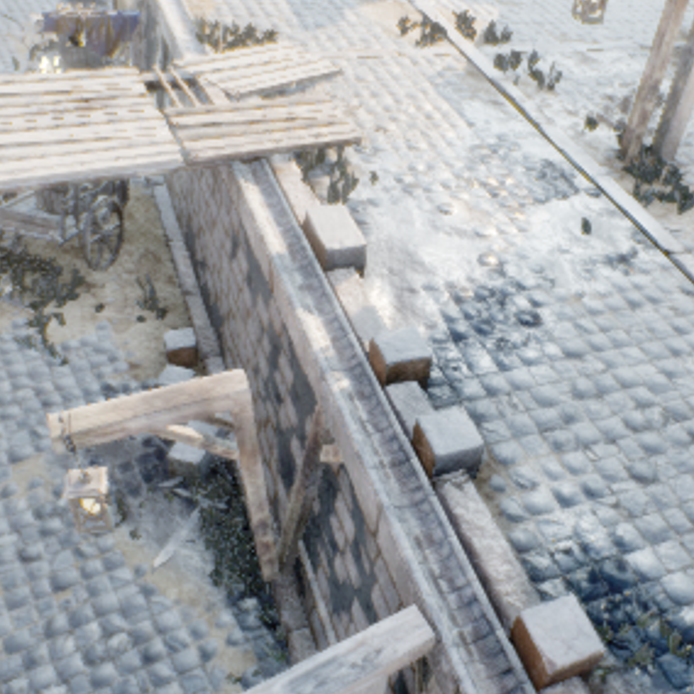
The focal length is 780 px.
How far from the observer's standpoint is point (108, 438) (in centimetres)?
634

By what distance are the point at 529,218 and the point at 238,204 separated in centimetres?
332

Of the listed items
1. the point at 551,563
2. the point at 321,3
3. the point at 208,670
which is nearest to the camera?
the point at 551,563

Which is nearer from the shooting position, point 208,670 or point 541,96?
point 208,670

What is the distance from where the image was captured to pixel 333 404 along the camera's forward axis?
6501 mm

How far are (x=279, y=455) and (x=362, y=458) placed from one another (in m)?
2.97

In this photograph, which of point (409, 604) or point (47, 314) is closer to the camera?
point (409, 604)

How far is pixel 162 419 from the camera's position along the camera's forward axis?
20.9ft

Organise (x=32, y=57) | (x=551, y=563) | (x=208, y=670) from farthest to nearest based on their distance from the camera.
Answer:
(x=32, y=57) > (x=208, y=670) > (x=551, y=563)

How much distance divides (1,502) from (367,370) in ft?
17.5

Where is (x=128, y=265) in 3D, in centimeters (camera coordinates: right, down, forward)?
(-343, -131, 1317)

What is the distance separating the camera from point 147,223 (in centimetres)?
1408

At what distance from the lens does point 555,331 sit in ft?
24.2

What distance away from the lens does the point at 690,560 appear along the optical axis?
5472 millimetres

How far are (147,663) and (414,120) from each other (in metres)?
7.27

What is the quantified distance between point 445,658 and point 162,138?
653cm

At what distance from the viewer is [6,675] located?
809 cm

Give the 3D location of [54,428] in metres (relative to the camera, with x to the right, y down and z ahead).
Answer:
(-2.16, 0.63, 6.23)

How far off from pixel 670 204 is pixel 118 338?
7.88 meters

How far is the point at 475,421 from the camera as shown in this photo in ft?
21.1

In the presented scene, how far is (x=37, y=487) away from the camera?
9.80 metres

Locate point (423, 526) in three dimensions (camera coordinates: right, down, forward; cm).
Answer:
(59, 130, 560)

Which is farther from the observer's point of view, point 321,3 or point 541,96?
point 321,3
